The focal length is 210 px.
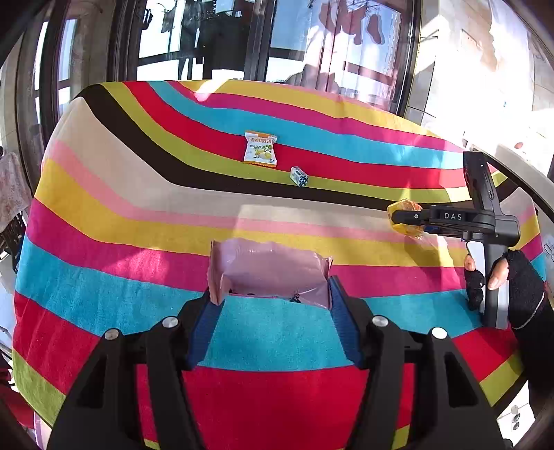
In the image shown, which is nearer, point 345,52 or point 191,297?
point 191,297

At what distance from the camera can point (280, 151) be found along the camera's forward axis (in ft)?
1.298

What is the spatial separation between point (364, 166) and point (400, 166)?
0.328 feet

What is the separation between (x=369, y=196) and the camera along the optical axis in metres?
0.361

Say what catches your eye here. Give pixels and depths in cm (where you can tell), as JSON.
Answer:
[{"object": "pink snack packet", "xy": [268, 270], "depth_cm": 9.5}, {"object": "striped cloth", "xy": [121, 215], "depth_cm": 21.9}, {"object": "yellow pastry", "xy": [410, 230]}]

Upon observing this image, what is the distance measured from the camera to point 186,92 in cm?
36.4

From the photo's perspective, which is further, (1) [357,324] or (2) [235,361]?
(2) [235,361]

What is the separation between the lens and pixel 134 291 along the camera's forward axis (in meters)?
0.151

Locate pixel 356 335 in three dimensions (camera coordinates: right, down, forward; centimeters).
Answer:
(2.9, 4.0, 6.8)

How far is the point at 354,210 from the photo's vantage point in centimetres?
31.1

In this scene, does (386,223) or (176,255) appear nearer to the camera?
(176,255)

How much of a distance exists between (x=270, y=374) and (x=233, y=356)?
0.094 ft

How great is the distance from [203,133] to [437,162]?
558 mm

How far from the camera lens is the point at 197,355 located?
65 mm

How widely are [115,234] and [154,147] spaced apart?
0.143 meters

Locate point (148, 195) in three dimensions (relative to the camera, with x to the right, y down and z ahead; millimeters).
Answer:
(-174, -44, 251)

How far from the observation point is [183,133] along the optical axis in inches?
12.48

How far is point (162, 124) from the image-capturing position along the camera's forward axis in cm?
28.6
